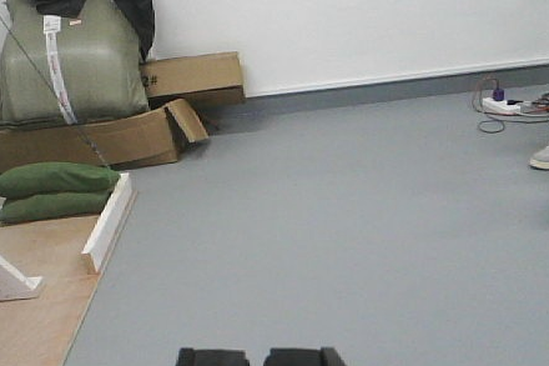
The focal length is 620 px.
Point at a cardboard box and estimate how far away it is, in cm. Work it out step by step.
Location: (208, 80)
Edge pixels: (190, 56), (195, 108)
Size in the image = sqrt((195 - 190)^2 + (108 - 56)^2) = 52 px
Physical size: about 24.2 cm
Distance from the camera = focal length * physical size / size in the image = 620 * 24.2 / 52 = 288.5 cm
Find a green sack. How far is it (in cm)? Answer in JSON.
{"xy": [41, 178], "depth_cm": 232.1}
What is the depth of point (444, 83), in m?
3.174
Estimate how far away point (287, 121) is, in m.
3.143
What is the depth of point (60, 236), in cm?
222.9
